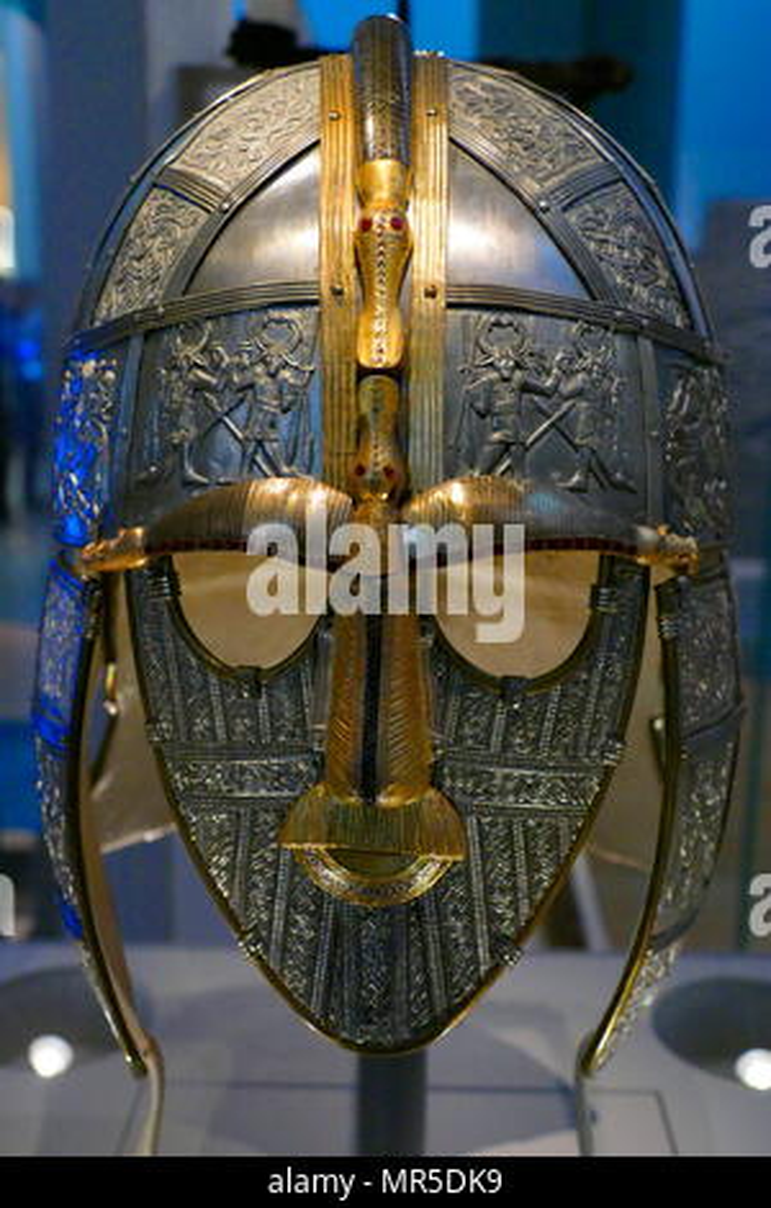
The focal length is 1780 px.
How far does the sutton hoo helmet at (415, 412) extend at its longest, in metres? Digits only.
0.323

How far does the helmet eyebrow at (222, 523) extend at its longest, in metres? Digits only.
0.080

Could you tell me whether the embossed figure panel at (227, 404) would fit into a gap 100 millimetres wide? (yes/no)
yes

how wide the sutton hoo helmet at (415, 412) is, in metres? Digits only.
0.210

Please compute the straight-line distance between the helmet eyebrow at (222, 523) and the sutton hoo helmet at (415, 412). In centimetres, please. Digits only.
6.7

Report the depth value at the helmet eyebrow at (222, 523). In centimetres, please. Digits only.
52.2

